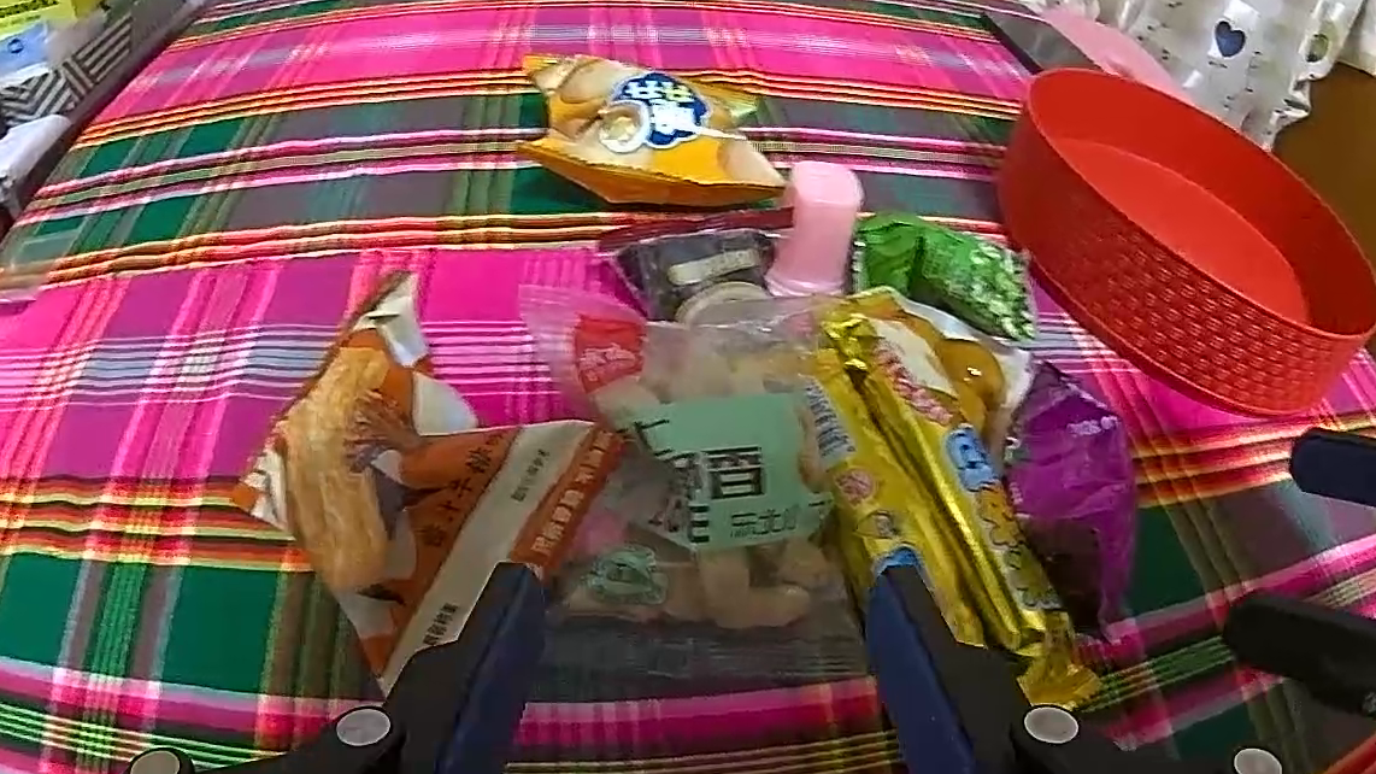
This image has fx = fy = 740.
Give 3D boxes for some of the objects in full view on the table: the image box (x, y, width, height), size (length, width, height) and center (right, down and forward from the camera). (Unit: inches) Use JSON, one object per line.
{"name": "purple snack bag", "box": [1004, 362, 132, 272], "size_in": [2.7, 1.2, 1.7], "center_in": [4.0, 1.4, 7.4]}

